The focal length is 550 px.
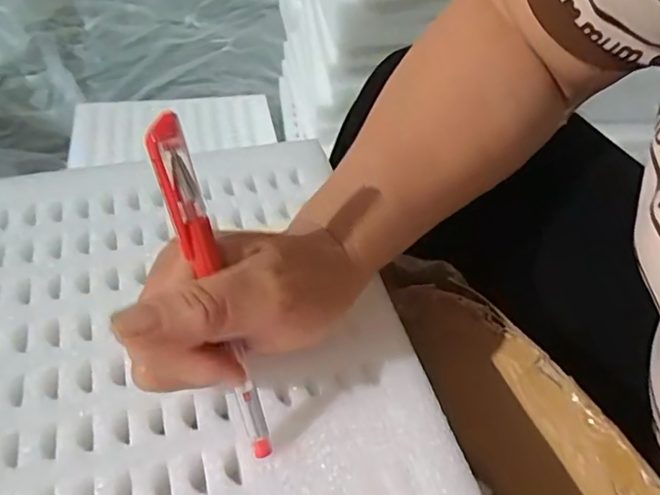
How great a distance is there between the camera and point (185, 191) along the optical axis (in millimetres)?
195

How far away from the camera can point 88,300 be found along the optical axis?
0.295 m

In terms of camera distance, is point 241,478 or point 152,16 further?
point 152,16

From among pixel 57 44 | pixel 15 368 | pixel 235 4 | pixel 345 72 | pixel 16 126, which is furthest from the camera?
pixel 235 4

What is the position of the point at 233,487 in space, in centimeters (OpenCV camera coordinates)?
(-4.2, 10.3, 23.7)

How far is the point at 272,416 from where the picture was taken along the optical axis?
10.20 inches

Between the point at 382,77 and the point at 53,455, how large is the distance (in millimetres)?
340

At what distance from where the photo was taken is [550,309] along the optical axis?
42.1cm

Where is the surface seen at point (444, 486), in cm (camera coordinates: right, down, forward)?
(5.1, 10.7, 24.5)

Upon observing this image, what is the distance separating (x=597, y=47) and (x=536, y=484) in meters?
0.300

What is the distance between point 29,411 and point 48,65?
1013mm

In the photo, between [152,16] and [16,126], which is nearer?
[16,126]

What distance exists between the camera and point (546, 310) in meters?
0.421

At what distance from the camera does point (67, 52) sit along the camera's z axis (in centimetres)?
113.9

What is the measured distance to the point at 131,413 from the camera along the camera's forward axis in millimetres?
255

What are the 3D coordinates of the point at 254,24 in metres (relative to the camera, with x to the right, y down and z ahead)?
(-0.171, -0.507, 1.247)

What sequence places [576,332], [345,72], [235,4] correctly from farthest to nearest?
[235,4], [345,72], [576,332]

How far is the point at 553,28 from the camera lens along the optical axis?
10.55 inches

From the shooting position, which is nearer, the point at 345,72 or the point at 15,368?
the point at 15,368

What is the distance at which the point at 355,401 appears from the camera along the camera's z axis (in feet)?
0.880

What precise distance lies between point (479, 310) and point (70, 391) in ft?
0.766

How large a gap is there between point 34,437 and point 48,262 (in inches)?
4.12

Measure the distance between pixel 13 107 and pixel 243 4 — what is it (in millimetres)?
563
